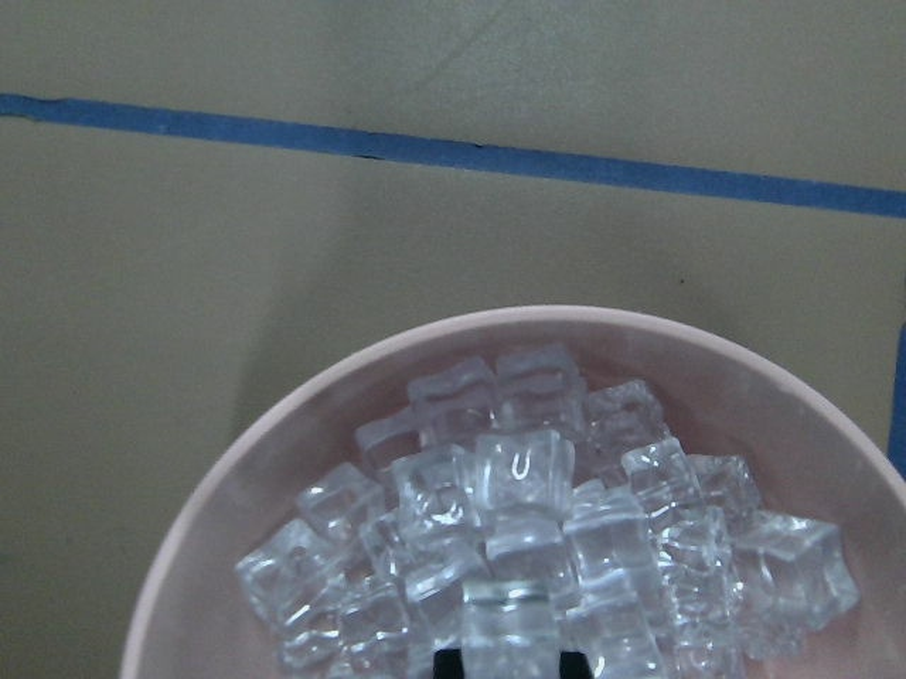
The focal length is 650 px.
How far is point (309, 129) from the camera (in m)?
0.25
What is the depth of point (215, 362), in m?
0.25
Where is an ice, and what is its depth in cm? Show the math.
Position in the image: (511, 637)
Edges: (463, 629), (557, 629)
Size in pixels = 557 - 463 = 94 px
Actual size: about 2.2 cm
Distance from the camera = focal length * actual size / size in pixels = 650 * 2.2 / 94 = 15.2 cm
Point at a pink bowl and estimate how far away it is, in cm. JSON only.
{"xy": [731, 402], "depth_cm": 17.4}
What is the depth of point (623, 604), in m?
0.19
